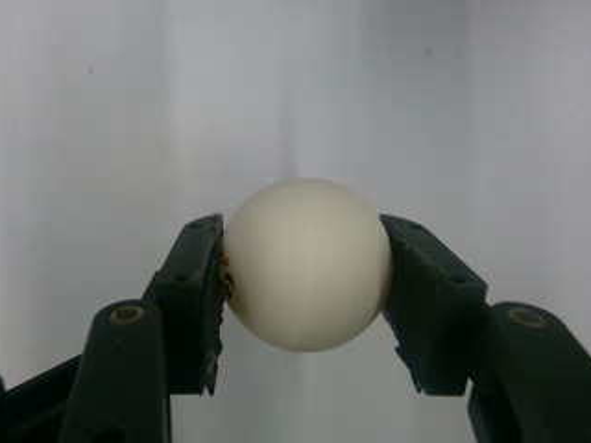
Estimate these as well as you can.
Q: What's farther from the viewpoint: the ball at pixel (307, 264) or the point at (503, 196)?
A: the point at (503, 196)
Q: Give the 3D distance separating the point at (342, 292) and the ball at pixel (307, 264).
A: 0.008 metres
Q: Please determine how far apart the point at (292, 155) and the point at (503, 196) are.
A: 0.087 metres
Q: Could you estimate how far the point at (292, 155) is from the camera?
A: 0.163 metres
